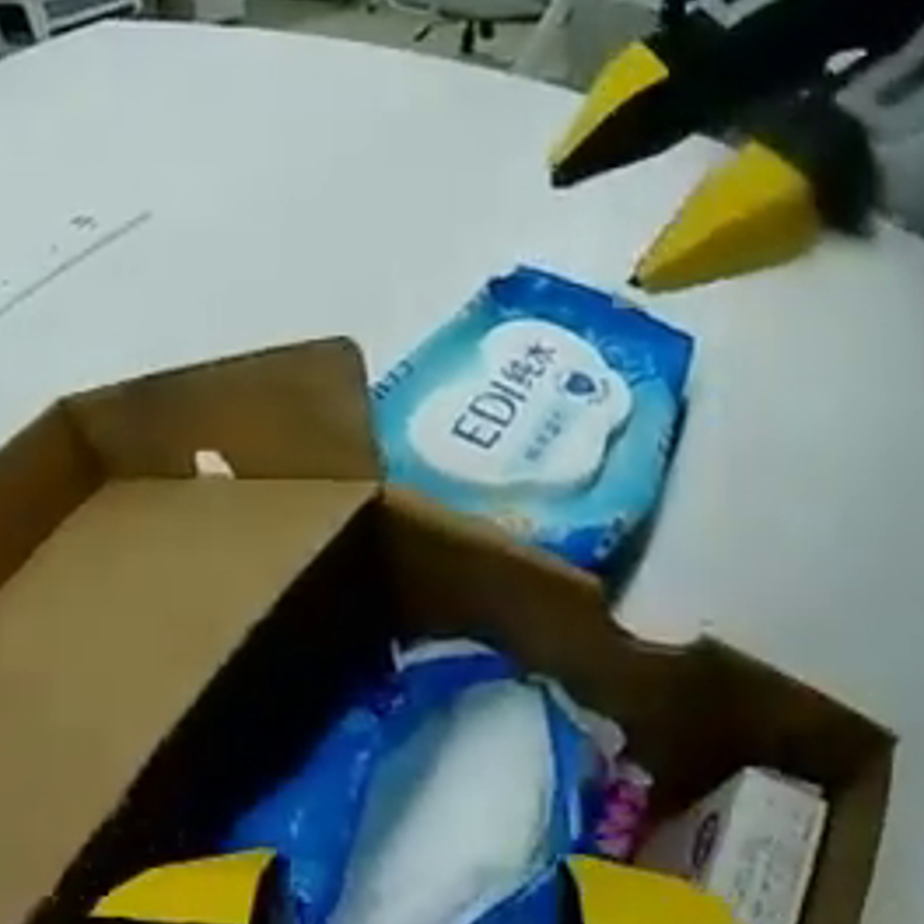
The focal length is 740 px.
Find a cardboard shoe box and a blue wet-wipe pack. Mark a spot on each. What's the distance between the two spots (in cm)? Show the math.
Cardboard shoe box: at (113, 638), depth ≈ 18.1 cm
Blue wet-wipe pack: at (533, 414), depth ≈ 28.8 cm
Offset in the image plane ≈ 14.5 cm
Depth offset = 28.8 - 18.1 = 10.7 cm
Total distance = √(offset in the image plane² + depth offset²) = √(14.5² + 10.7²) = 18.0 cm
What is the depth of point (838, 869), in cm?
14.6
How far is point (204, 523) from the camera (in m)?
0.21
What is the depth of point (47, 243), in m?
0.42
